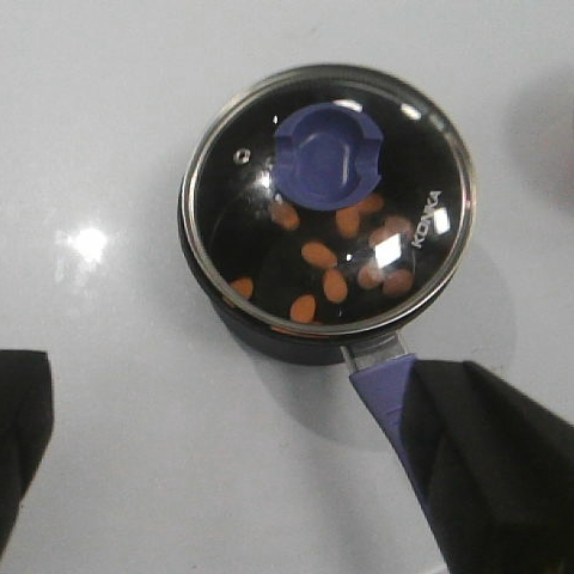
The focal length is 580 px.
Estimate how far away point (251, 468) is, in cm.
38.4
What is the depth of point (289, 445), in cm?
38.7
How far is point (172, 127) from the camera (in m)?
0.490
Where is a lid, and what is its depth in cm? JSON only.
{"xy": [328, 190], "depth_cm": 30.5}
